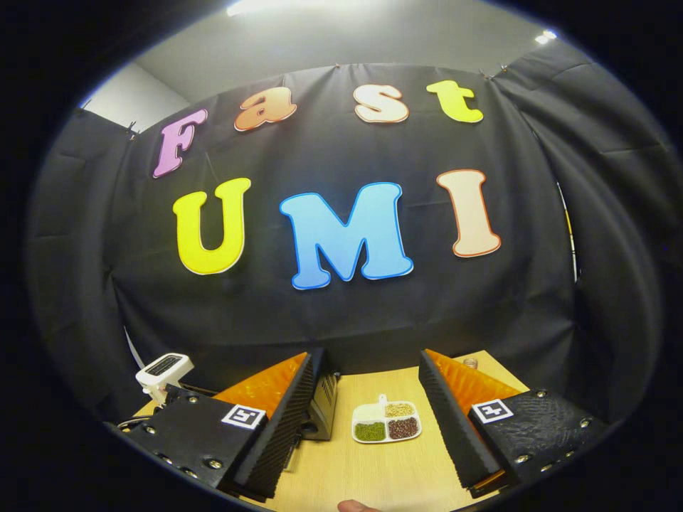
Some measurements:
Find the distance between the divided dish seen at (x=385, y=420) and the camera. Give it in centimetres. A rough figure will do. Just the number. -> 38
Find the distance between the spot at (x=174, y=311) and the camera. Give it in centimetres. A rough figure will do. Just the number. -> 61
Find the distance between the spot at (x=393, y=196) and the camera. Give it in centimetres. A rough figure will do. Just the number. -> 57
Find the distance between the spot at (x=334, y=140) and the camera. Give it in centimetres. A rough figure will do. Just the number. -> 57
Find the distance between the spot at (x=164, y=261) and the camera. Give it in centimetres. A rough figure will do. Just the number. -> 61
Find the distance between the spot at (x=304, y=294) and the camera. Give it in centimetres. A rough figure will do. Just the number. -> 60
